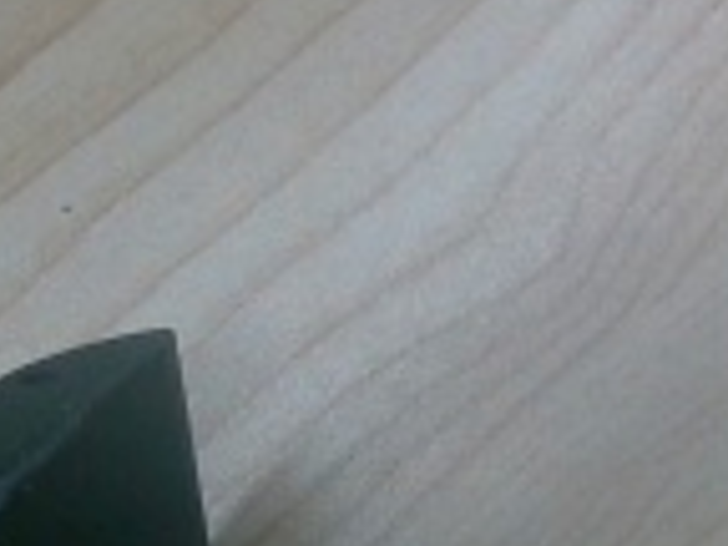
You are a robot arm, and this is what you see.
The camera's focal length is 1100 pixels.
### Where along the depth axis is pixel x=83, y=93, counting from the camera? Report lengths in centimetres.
Looks like 16.6 cm.

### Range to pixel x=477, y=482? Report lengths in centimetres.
Its depth is about 13.2 cm.

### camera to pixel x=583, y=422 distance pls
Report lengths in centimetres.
Pixel x=583, y=422 sits about 13.2 cm away.

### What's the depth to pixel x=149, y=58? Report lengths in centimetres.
The depth is 16.6 cm.

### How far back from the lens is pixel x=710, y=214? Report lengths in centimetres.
That's 14.0 cm.

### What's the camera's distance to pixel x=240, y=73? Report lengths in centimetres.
I'd estimate 16.2 cm.

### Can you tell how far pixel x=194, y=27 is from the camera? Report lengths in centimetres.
Roughly 16.7 cm from the viewpoint.

